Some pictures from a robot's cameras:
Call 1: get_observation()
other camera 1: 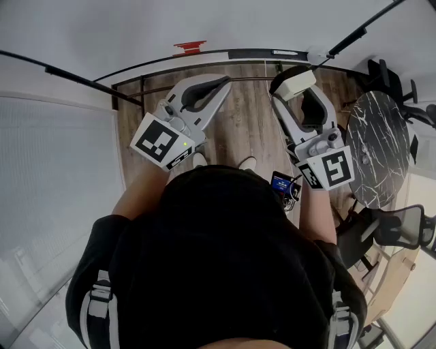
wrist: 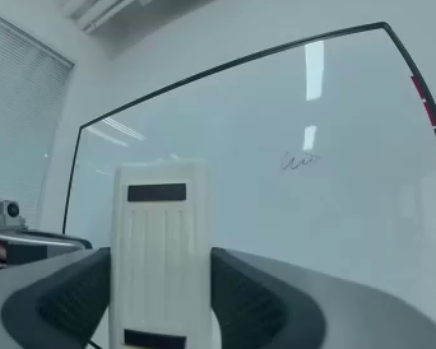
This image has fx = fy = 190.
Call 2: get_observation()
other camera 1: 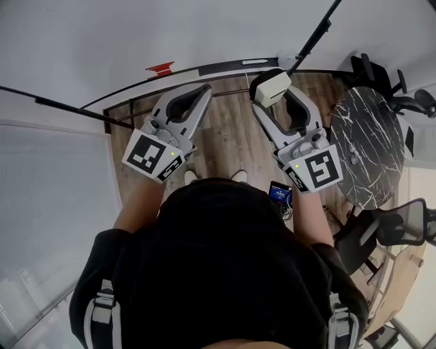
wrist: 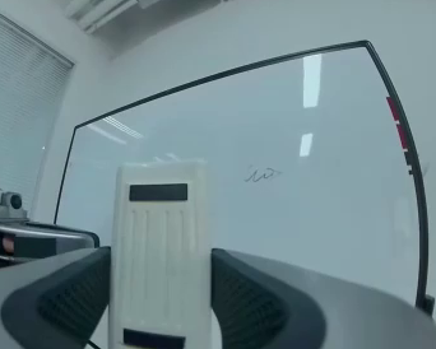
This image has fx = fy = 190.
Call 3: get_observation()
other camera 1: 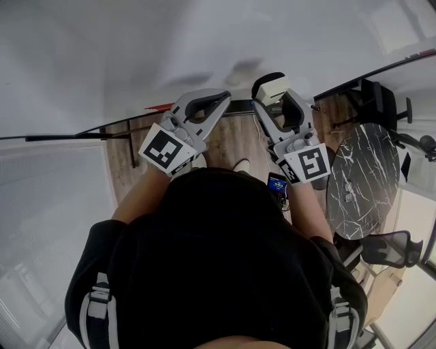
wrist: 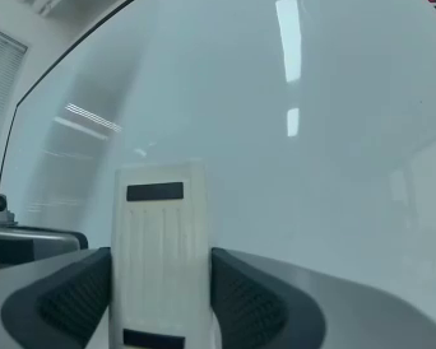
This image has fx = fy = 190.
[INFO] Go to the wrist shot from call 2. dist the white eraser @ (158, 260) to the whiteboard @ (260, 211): 14.2 inches
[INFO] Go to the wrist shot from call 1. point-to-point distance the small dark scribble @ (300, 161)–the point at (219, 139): 7.5 inches
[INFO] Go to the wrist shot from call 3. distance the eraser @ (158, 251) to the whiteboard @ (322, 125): 6.5 inches
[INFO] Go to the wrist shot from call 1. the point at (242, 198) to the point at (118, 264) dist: 14.3 inches
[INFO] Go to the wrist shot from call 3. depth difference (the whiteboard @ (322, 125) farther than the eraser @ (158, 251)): 3.1 inches
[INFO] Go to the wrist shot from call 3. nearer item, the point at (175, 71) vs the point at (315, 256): The point at (315, 256)
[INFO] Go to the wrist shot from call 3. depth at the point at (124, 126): 9.5 inches
